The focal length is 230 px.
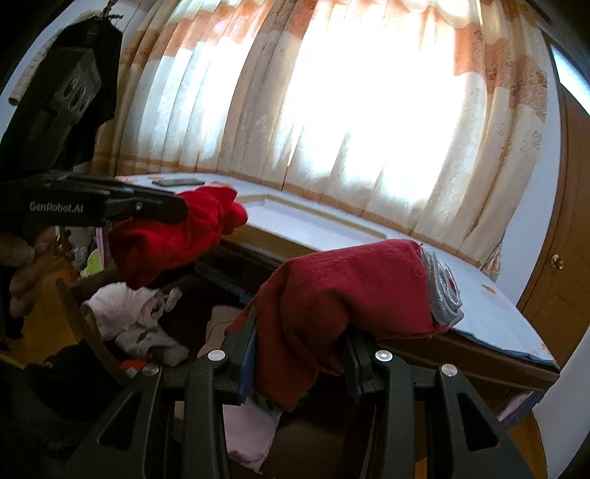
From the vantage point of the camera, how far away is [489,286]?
0.44 meters

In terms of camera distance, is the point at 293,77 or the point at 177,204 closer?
the point at 177,204

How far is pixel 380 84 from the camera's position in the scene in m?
0.56

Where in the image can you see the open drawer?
(85, 324)

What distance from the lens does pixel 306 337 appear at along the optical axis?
0.08 metres

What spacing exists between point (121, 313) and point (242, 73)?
3.034 feet

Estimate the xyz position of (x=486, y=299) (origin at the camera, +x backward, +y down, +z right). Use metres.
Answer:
(-0.343, 0.096, 0.395)

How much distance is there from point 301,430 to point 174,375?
250 mm

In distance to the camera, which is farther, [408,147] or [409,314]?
[408,147]

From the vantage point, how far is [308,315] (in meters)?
0.08

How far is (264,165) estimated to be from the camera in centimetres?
81.0

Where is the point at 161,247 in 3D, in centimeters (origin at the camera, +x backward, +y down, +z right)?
(-12.8, -0.4, -8.9)

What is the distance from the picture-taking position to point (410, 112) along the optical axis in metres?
0.56

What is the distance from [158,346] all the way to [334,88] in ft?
2.75

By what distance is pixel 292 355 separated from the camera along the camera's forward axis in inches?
3.31

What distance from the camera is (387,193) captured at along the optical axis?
686 mm

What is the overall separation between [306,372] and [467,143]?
788 mm

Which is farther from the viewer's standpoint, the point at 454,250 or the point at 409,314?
the point at 454,250
